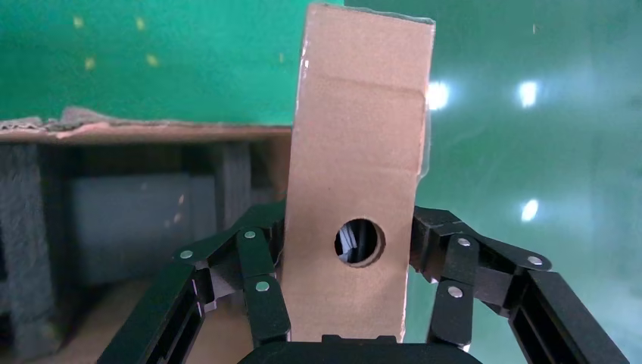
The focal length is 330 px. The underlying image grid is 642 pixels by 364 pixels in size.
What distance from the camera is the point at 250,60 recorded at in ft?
1.769

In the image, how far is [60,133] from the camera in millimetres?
266

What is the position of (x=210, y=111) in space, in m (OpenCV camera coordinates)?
(-0.179, -0.119, 0.525)

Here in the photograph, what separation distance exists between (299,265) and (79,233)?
50.5 cm

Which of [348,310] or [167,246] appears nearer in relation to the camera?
[348,310]

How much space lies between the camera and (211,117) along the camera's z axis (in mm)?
526

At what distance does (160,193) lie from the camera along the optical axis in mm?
526

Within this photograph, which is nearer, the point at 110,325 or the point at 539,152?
the point at 110,325

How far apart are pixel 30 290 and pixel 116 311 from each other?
13.9 centimetres

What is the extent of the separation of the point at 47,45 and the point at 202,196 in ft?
0.939

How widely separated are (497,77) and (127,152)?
68.6cm

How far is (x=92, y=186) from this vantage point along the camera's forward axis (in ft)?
1.603

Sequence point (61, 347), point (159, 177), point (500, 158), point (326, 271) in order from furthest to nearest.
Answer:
point (500, 158) → point (159, 177) → point (61, 347) → point (326, 271)

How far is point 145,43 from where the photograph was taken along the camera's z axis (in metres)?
0.481

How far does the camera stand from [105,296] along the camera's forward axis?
513mm

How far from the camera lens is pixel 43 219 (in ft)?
1.286

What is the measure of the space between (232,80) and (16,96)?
28.2 centimetres

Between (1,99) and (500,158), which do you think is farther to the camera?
(500,158)

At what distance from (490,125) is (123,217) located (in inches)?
26.98

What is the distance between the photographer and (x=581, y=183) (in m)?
0.742

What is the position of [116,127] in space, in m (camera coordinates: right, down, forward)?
(-0.175, -0.049, 0.279)

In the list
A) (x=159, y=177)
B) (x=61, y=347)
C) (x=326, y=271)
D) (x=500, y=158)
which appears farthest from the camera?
(x=500, y=158)

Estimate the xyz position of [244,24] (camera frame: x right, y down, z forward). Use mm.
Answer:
(-126, -260, 530)
